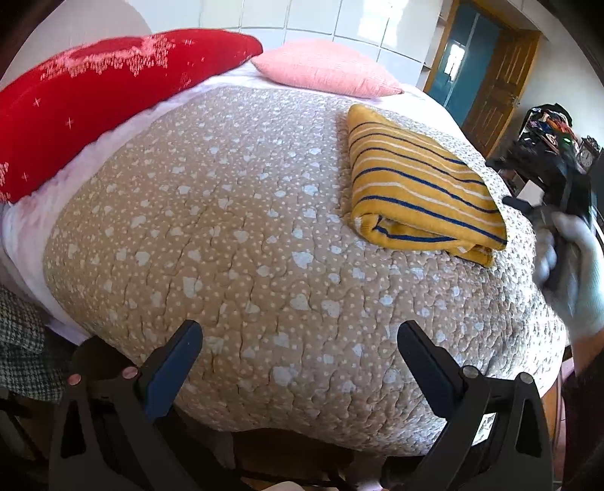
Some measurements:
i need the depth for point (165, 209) 207 millimetres
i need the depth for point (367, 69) 452 millimetres
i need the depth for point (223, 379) 149 millimetres
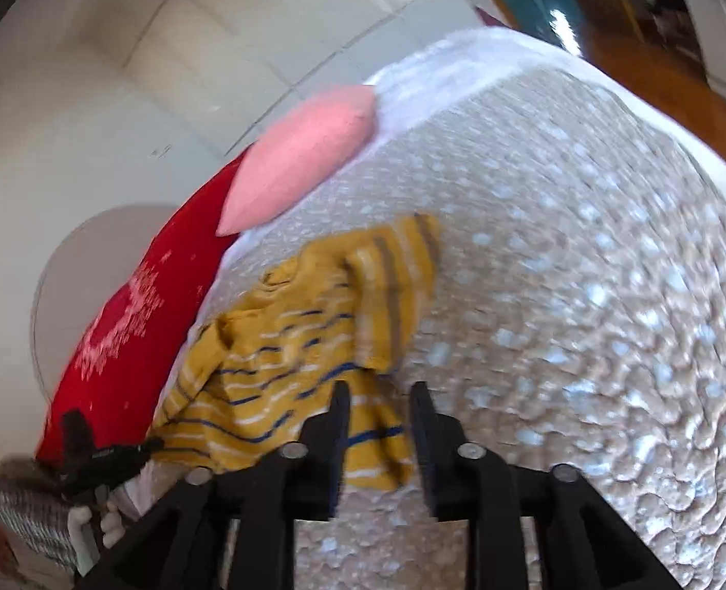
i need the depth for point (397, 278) 256 millimetres
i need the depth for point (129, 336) 589 millimetres
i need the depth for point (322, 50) 1543 millimetres
